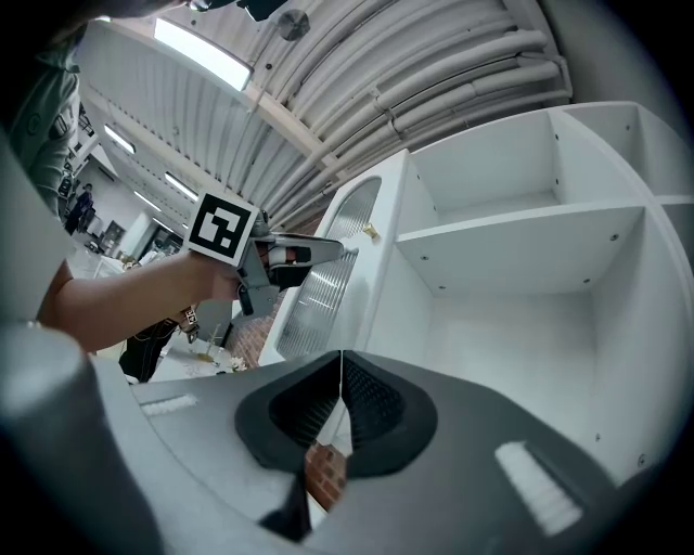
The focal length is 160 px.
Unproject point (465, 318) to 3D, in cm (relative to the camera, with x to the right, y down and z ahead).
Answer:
(28.4, 10.8, 32.5)

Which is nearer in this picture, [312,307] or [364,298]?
[364,298]

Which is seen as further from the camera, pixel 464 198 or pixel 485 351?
pixel 464 198

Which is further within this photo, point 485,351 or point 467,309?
point 467,309

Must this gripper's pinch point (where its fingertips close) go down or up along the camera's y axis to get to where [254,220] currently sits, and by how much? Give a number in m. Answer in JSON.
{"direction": "up", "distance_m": 0.105}

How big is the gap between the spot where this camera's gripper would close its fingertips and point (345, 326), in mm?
125

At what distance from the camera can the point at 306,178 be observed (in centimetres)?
147.3

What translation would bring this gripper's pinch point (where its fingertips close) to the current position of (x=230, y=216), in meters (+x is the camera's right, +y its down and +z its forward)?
(-0.105, -0.108, 0.032)

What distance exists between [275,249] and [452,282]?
349 mm

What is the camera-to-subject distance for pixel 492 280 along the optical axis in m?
0.259

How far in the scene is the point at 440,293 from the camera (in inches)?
14.97

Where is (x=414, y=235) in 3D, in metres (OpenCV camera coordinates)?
(0.116, -0.059, 0.253)

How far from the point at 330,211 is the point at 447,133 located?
2.982 ft

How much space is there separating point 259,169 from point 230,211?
2415mm

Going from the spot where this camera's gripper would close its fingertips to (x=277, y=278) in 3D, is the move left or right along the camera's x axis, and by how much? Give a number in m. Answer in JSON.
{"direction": "left", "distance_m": 0.083}

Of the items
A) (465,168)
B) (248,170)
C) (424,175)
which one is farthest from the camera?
(248,170)

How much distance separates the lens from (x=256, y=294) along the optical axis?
192 millimetres

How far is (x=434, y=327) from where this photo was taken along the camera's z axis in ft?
1.209

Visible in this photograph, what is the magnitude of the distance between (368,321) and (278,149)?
2117 mm

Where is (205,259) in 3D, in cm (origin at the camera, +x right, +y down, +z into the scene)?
(-15.2, -1.4, 14.9)

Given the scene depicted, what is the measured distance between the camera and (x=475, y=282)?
0.945ft

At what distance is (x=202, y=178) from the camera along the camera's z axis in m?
2.059

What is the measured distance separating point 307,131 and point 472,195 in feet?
4.982

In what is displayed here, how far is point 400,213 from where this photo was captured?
30.0 cm

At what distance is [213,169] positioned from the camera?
79.80 inches

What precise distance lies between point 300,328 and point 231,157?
8.758 feet

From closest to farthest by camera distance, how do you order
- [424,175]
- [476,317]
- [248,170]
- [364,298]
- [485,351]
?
1. [364,298]
2. [485,351]
3. [476,317]
4. [424,175]
5. [248,170]
